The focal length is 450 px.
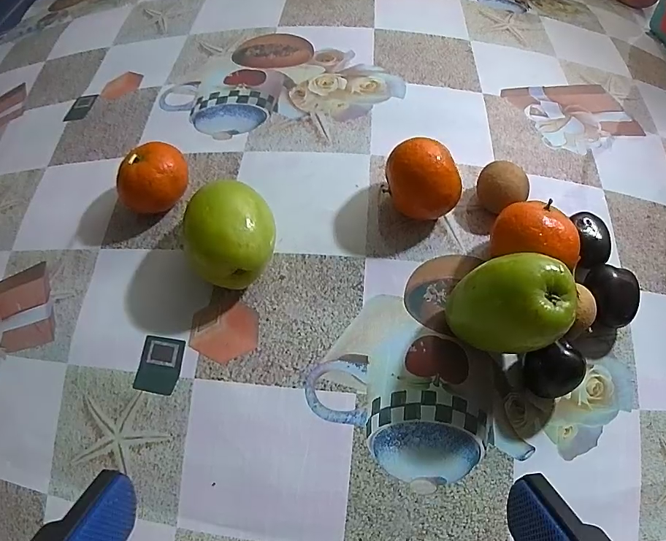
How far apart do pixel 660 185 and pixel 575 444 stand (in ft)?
0.58

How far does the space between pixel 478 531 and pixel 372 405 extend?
67 mm

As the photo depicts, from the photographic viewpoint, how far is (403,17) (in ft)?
0.95

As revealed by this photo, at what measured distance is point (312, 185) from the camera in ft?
0.72

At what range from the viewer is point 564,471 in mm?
155

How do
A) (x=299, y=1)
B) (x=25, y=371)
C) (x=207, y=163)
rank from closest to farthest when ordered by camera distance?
(x=25, y=371)
(x=207, y=163)
(x=299, y=1)

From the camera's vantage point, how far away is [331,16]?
11.48 inches

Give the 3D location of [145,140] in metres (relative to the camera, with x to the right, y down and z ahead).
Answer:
(-0.109, -0.080, 0.243)

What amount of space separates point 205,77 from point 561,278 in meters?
0.24

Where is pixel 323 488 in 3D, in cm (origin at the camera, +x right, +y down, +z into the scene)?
(-0.3, 8.2, 15.5)

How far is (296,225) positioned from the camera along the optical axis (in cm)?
21.0

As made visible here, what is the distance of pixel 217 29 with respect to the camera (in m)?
0.29

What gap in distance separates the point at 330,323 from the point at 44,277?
0.507ft

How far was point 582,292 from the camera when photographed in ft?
0.55

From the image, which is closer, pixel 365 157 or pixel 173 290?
pixel 173 290

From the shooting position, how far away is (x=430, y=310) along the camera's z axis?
0.19m

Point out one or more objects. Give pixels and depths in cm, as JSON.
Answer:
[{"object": "green apple", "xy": [515, 301], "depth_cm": 14.2}, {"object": "orange", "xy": [151, 177], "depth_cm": 19.4}]

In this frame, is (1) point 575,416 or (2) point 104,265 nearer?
(1) point 575,416
